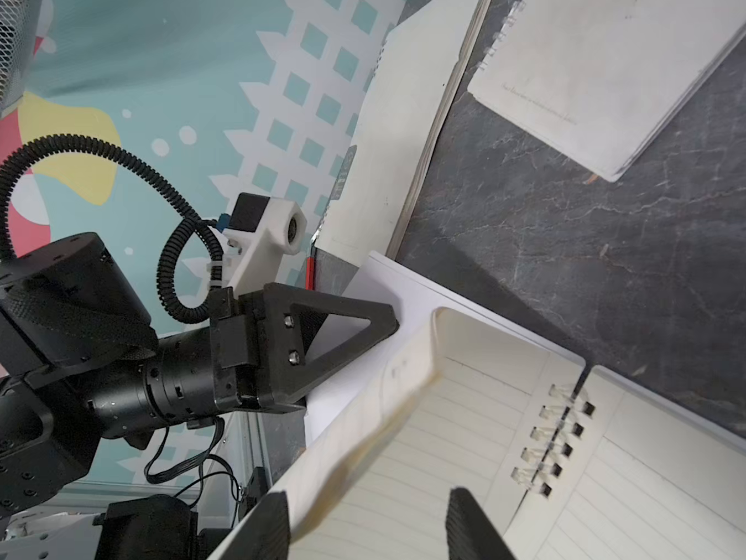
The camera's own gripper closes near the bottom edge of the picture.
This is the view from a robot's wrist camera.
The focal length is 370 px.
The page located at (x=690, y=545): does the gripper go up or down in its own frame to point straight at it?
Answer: For pointing at the page located at (x=690, y=545), the required vertical shift in the gripper's own frame is down.
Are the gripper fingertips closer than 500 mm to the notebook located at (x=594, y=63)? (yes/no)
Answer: yes
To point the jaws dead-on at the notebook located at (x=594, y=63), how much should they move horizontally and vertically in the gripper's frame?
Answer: Go 122 mm to the right and 110 mm up.
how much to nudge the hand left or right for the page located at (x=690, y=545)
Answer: That's 106 mm to the right.
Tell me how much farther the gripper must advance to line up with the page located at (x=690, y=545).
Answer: 16 mm more.
